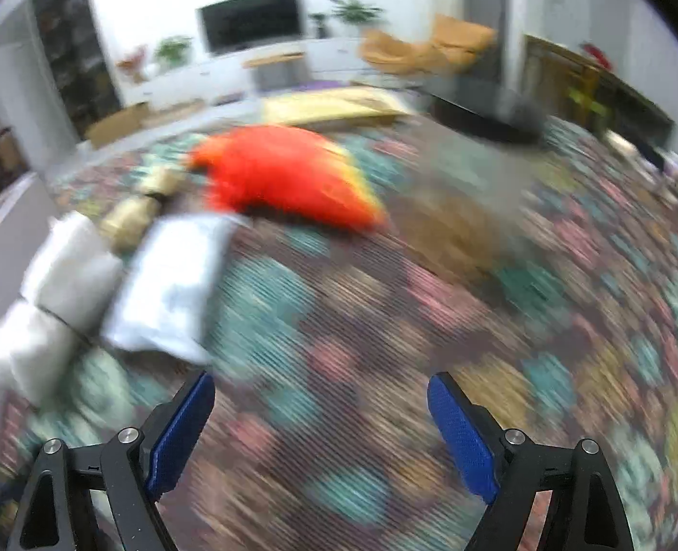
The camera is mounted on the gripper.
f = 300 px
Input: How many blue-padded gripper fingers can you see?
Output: There are two blue-padded gripper fingers.
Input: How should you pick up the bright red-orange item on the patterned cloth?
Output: Grip it gently around its middle.
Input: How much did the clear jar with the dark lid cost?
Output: I can't tell its price from the photo.
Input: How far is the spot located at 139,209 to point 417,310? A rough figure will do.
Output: Looks like 262 mm.
